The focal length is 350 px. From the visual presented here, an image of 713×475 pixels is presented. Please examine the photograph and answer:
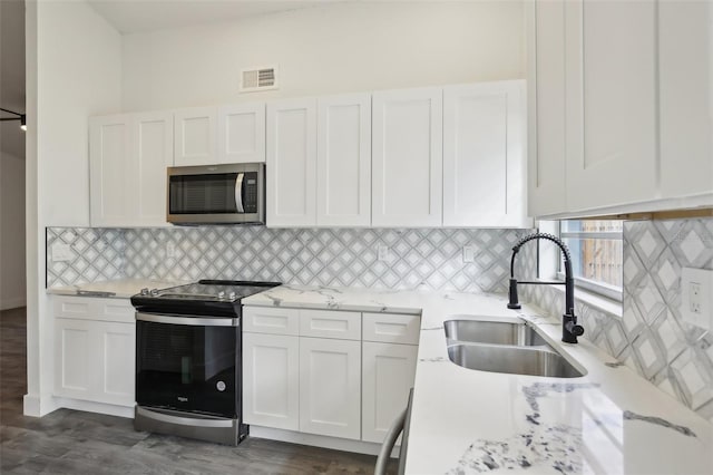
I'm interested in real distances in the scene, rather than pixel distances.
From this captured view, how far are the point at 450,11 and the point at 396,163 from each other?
1.26m

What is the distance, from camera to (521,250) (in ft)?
7.79

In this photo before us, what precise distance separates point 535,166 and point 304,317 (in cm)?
154

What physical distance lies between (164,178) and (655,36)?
285 cm

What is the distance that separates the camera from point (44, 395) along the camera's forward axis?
2516 mm

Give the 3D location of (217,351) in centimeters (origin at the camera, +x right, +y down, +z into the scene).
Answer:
(-86, 71, 216)

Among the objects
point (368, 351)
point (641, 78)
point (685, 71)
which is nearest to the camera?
point (685, 71)

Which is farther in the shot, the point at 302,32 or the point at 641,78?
the point at 302,32

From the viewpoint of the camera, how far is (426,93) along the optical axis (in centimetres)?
217

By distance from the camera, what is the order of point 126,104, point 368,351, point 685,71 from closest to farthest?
1. point 685,71
2. point 368,351
3. point 126,104

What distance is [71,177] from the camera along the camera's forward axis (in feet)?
8.74

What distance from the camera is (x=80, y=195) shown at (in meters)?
2.73

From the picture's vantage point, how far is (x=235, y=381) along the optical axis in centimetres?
214

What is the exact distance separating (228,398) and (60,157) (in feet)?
7.15

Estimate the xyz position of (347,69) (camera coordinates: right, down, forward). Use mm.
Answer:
(-73, -1292, 2676)

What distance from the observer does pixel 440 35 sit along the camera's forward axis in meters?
2.53

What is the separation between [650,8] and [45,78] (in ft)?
11.3

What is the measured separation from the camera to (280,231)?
278cm

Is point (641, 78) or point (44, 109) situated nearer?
point (641, 78)

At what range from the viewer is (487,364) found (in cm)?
140

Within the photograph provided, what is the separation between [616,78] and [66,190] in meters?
3.33

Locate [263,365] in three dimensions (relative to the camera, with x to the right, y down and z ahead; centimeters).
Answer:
(-58, 79, 215)

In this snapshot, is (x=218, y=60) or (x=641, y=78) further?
(x=218, y=60)
